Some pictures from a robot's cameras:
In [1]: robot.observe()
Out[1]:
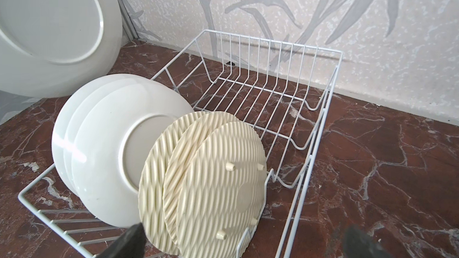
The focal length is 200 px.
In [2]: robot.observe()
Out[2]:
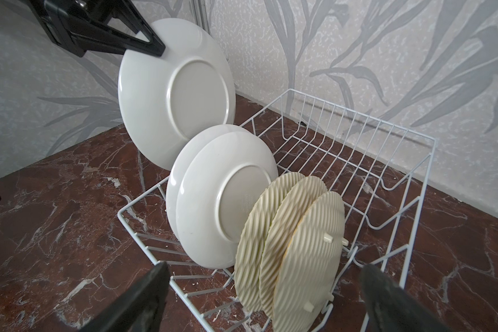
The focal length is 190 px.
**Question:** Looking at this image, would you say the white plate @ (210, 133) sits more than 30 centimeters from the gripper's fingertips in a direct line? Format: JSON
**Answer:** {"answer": false}

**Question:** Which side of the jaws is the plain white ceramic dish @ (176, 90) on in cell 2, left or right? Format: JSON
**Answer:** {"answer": "left"}

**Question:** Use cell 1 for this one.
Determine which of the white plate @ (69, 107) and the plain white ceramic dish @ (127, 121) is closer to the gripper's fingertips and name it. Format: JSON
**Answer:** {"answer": "plain white ceramic dish"}

